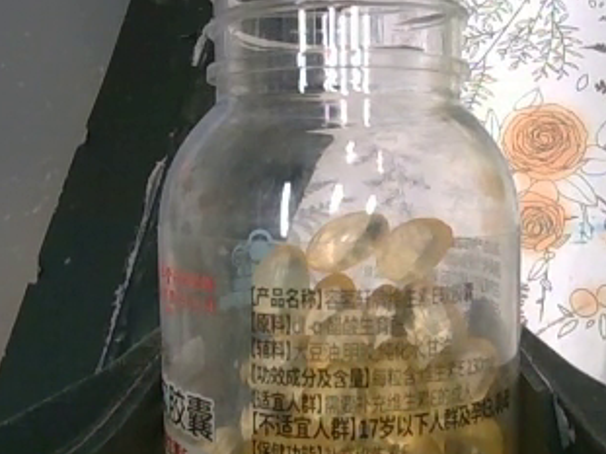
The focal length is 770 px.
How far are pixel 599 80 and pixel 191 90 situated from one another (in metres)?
0.211

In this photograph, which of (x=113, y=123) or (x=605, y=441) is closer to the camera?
(x=605, y=441)

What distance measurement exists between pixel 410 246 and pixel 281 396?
24 millimetres

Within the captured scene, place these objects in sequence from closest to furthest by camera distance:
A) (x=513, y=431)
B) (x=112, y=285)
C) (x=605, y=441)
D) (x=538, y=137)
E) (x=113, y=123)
(x=605, y=441) < (x=513, y=431) < (x=538, y=137) < (x=112, y=285) < (x=113, y=123)

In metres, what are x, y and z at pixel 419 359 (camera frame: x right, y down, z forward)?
(0.014, 0.016, 0.092)

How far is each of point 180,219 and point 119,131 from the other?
335 millimetres

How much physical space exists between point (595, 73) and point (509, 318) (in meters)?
0.289

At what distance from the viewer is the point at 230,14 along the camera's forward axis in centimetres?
9.9

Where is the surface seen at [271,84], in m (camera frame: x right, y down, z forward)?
(-0.004, -0.018, 0.098)

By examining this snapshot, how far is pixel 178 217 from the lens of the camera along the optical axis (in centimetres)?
10.3

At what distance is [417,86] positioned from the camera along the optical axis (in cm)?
9.8

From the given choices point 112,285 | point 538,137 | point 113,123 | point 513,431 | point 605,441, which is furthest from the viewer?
point 113,123

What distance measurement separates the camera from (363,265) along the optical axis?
9.2cm

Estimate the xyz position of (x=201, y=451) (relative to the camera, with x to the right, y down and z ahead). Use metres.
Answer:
(-0.013, 0.028, 0.098)

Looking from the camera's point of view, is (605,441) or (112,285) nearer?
(605,441)

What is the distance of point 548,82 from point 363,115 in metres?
0.293

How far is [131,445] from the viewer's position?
0.317 feet

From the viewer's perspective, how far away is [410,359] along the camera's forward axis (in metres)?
0.092

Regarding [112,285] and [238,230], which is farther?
[112,285]

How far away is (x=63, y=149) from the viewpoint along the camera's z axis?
1.417 ft

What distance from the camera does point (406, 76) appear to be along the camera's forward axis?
0.097m

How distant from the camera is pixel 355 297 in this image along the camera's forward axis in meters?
0.091

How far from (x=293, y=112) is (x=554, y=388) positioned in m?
0.050
